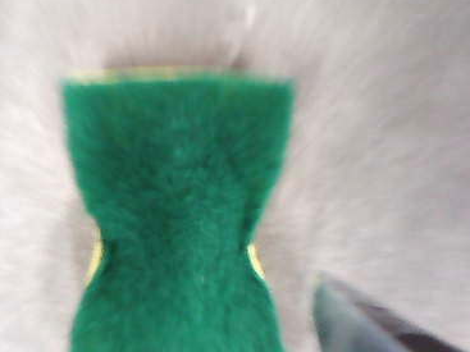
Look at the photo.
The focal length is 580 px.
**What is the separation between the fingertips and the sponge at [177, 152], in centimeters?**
4.7 centimeters

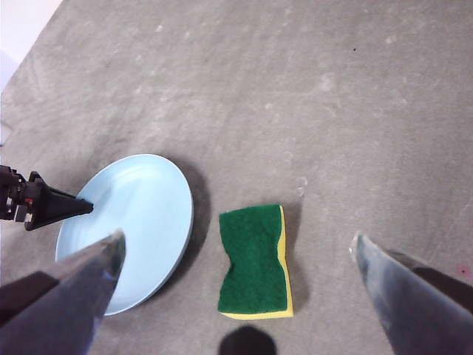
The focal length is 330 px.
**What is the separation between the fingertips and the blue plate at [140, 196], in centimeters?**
33.8 centimeters

